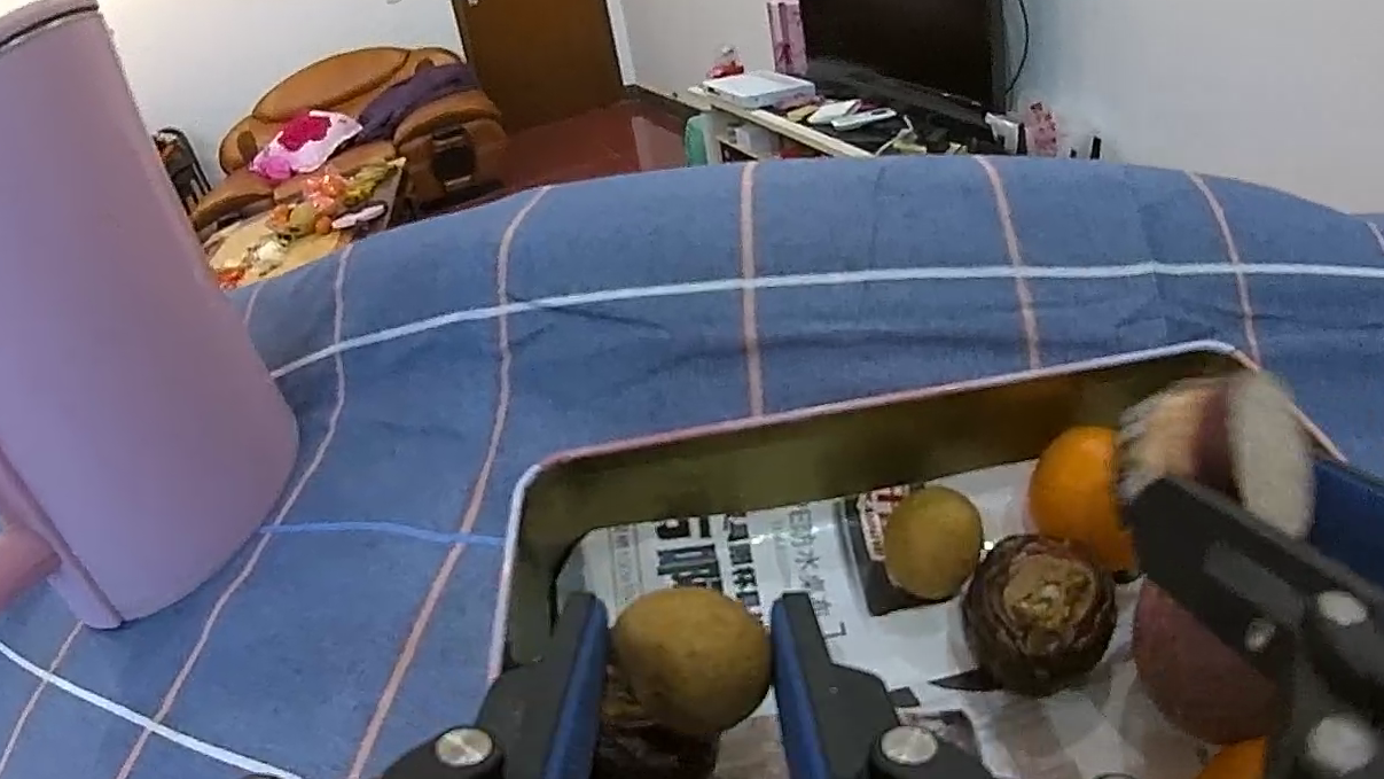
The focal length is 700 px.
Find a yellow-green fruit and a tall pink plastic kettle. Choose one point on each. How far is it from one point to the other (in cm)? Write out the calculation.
Yellow-green fruit: at (692, 648), depth ~ 10.8 cm
Tall pink plastic kettle: at (92, 374), depth ~ 16.7 cm
Difference across the image ~ 20.2 cm
Depth difference = 16.7 - 10.8 = 5.9 cm
Straight-line distance = sqrt(difference across the image**2 + depth difference**2) = sqrt(20.2**2 + 5.9**2) = 21.0 cm
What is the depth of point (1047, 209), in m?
0.210
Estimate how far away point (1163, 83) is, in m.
0.942
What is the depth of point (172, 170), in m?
2.713
